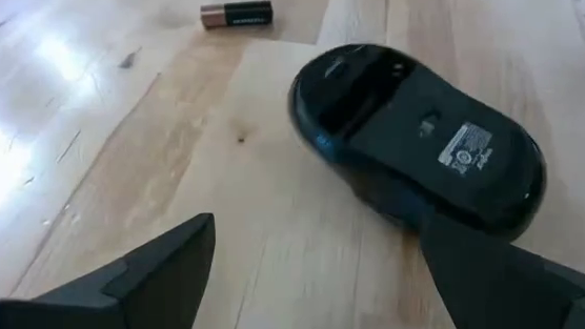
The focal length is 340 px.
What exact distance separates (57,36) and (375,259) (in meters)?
0.252

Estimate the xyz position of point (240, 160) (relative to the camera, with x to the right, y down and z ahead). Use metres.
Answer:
(-0.025, -0.002, 0.165)

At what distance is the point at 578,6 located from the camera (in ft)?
0.814

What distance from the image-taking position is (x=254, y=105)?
0.188 meters

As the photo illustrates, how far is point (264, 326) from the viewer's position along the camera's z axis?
0.120 m

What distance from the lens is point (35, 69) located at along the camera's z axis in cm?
21.0

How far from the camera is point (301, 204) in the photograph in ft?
0.493

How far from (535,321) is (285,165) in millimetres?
114

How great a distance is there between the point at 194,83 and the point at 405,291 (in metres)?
0.156

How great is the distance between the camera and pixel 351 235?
14.1 cm

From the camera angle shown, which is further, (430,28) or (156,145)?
(430,28)

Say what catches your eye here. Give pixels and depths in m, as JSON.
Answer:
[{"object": "black computer mouse", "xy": [416, 136], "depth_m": 0.130}]

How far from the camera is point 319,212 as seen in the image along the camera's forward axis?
0.485 ft

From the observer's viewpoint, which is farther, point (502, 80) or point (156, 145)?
point (502, 80)

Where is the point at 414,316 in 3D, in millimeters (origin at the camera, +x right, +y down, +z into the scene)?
(44, 55, 122)

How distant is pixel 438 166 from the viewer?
124 mm

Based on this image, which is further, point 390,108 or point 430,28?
point 430,28

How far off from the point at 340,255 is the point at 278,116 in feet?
0.271
